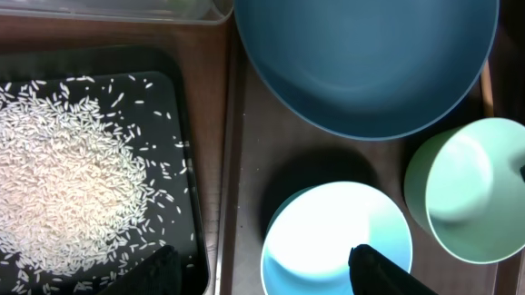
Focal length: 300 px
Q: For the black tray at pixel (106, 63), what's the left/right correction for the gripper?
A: left: 11.8 cm
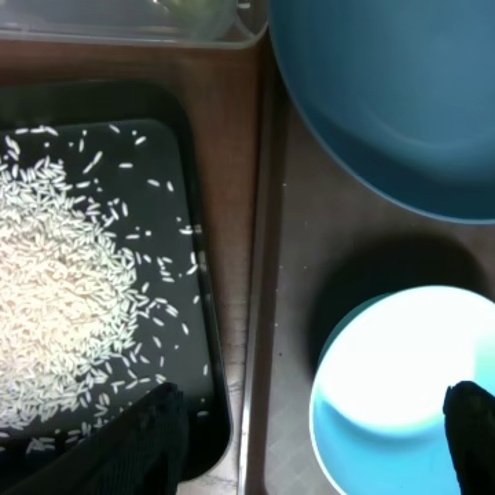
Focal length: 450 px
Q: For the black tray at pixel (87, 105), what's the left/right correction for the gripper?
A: left: 11.3 cm
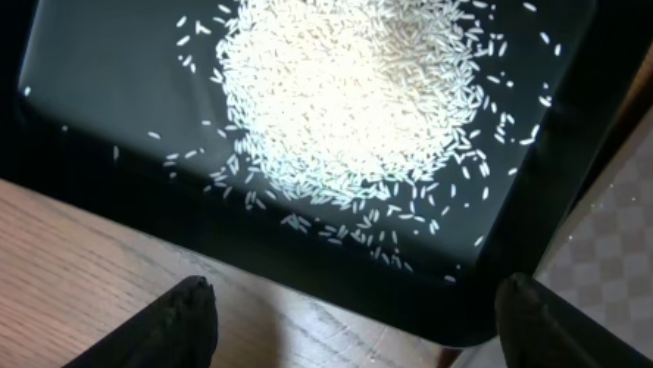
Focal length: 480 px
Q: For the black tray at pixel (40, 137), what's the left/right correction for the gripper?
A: left: 15.7 cm
